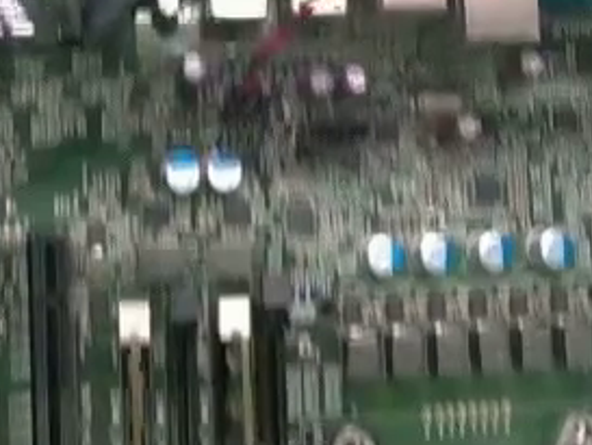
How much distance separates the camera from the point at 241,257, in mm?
I'd estimate 197 mm.
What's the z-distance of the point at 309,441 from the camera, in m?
It's roughly 0.202 m from the lens.
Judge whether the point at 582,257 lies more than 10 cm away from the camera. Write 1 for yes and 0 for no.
1
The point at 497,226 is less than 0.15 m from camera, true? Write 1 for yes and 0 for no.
0
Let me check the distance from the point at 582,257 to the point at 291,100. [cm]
Estimated: 8.0 cm.
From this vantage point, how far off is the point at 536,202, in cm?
About 21.4 cm.
